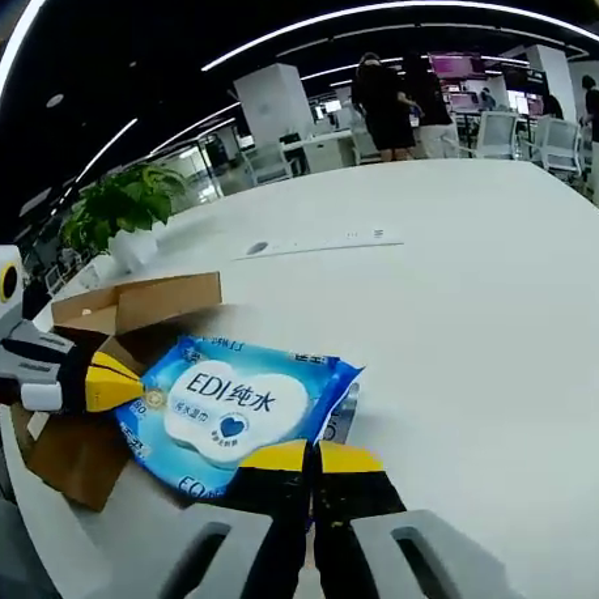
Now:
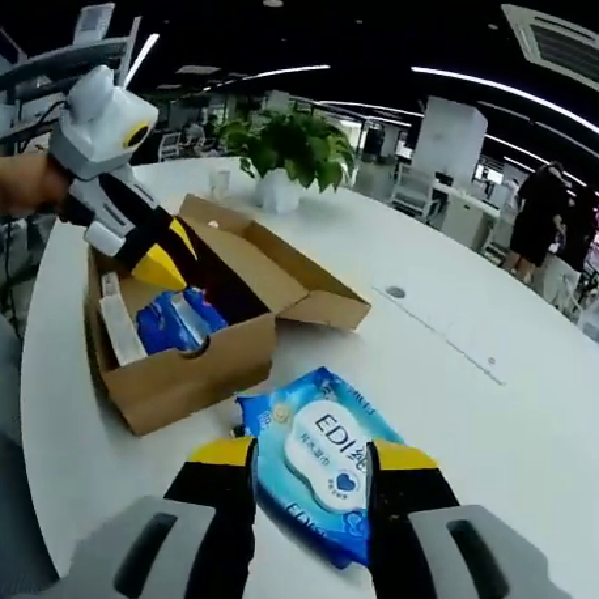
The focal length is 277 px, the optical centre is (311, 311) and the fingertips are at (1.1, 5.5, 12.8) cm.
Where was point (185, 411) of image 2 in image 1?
[118, 463]
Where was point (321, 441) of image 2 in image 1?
[195, 400]
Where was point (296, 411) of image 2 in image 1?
[168, 389]
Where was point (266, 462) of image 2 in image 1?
[151, 448]
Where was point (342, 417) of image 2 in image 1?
[213, 369]
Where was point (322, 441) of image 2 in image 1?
[196, 400]
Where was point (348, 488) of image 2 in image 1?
[236, 431]
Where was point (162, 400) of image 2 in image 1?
[86, 464]
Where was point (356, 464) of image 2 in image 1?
[238, 402]
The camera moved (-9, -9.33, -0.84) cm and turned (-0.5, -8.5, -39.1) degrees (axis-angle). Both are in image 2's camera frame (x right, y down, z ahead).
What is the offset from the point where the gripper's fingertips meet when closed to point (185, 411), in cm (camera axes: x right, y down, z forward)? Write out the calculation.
Same point in image 1: (118, 463)
Lens distortion: too large to triangulate
Estimated depth ≈ 22.8 cm
Right of the camera ≈ -11.8 cm
Down from the camera ≈ 9.3 cm
Offset = (right, down, depth) - fingertips = (-11.8, 9.3, 22.8) - (1.1, 5.5, 12.8) = (-12.9, 3.8, 10.0) cm
Between the fingers? no
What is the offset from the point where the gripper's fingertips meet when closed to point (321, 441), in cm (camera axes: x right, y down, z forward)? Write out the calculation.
Same point in image 1: (195, 400)
Lens distortion: too large to triangulate
Estimated depth ≈ 20.8 cm
Right of the camera ≈ 0.8 cm
Down from the camera ≈ 10.5 cm
Offset = (right, down, depth) - fingertips = (0.8, 10.5, 20.8) - (1.1, 5.5, 12.8) = (-0.3, 5.0, 8.0) cm
Between the fingers? no
